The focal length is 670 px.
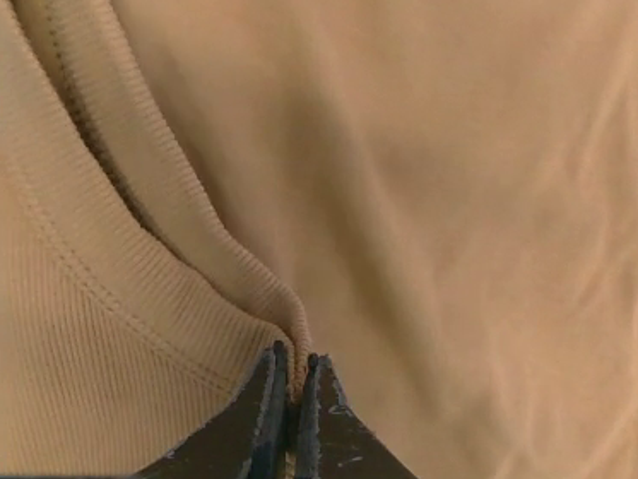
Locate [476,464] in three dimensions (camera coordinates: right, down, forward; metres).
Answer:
(0.056, 0.080, 0.232)

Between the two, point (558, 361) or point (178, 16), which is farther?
point (558, 361)

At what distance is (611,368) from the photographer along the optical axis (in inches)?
9.92

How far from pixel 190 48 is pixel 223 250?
0.171 ft

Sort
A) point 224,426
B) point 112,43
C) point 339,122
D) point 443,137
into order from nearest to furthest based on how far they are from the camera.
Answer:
point 224,426 → point 112,43 → point 339,122 → point 443,137

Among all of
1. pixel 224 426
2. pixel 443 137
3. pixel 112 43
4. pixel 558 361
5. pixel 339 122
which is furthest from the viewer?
pixel 558 361

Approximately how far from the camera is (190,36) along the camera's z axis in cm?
17.1

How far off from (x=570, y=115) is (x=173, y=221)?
0.14 meters

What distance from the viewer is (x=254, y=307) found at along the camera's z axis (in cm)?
16.3

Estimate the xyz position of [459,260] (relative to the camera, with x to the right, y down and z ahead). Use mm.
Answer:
(46, 7, 219)

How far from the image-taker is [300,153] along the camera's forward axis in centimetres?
18.7

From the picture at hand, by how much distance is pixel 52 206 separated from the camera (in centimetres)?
15.6

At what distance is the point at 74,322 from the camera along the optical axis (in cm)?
15.9

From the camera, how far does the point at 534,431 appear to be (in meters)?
0.24

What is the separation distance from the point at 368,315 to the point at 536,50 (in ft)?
0.32

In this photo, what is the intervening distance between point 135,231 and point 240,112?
0.145ft

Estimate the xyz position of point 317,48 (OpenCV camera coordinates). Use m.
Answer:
(0.000, -0.051, 0.184)

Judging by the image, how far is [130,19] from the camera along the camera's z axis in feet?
0.54

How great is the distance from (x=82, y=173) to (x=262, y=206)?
4.9 cm

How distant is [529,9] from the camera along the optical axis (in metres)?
0.21

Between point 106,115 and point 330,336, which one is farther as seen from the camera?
point 330,336

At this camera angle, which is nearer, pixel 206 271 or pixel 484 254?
pixel 206 271
